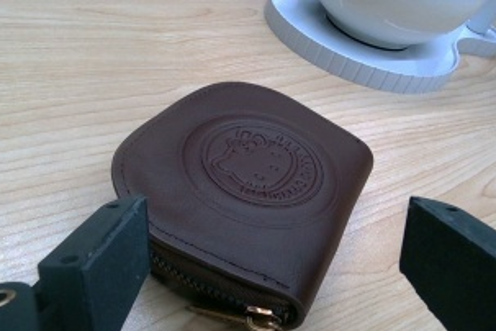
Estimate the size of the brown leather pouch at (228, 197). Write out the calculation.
True span ≈ 8.5 cm
Edge pixels: (118, 148), (336, 245)
Apparent span = √((336 − 118)² + (245 − 148)²) = 239 px
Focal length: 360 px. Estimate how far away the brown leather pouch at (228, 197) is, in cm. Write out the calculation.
Distance from the camera = focal length × true span ÷ apparent span = 360 × 8.5 ÷ 239 = 12.8 cm
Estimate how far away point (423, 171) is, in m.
0.21
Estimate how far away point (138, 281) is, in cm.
8.5
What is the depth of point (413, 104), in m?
0.26
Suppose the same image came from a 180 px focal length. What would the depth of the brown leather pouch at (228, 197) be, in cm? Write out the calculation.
Distance from the camera = focal length × true span ÷ apparent span = 180 × 8.5 ÷ 239 = 6.4 cm
